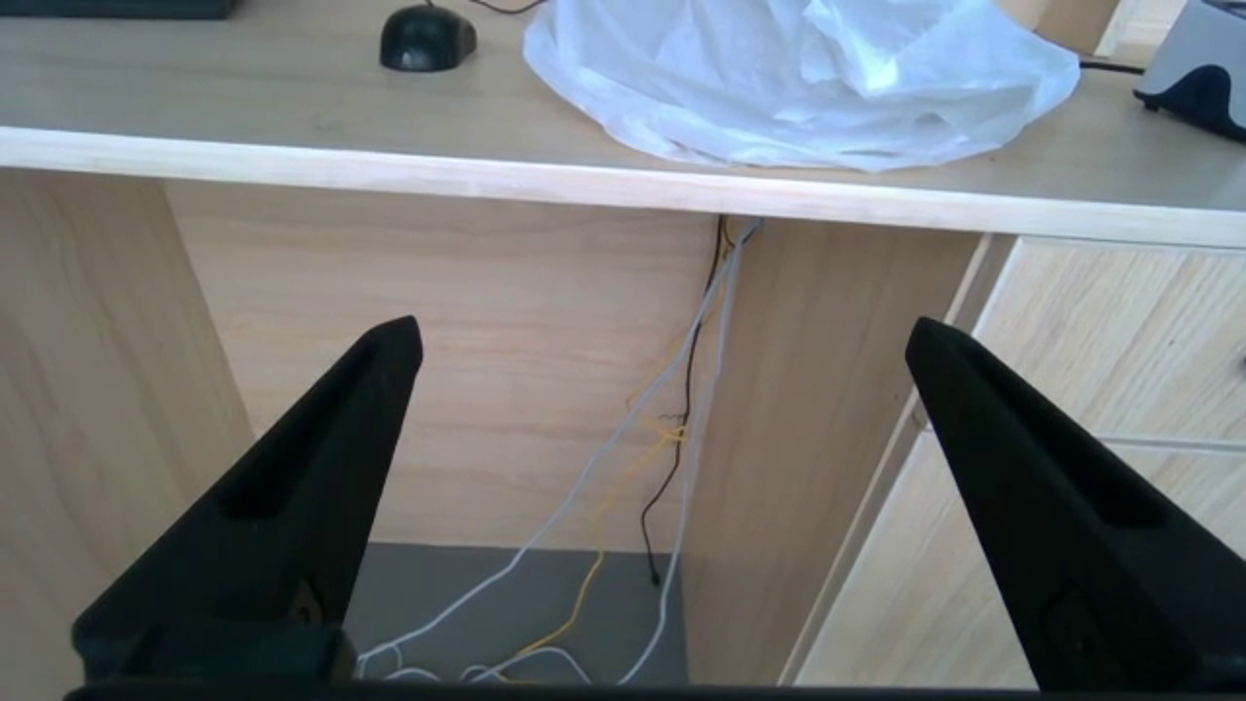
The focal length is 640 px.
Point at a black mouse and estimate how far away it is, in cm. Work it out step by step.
Location: (425, 36)
Edge pixels: (382, 37), (476, 37)
Size in pixels = 476 − 382 = 94 px
Physical size ≈ 6.5 cm
Depth = focal length × physical size ÷ size in pixels = 640 × 6.5 ÷ 94 = 44.3 cm
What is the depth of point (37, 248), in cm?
63.1
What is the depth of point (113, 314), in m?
0.729
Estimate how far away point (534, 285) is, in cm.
87.3
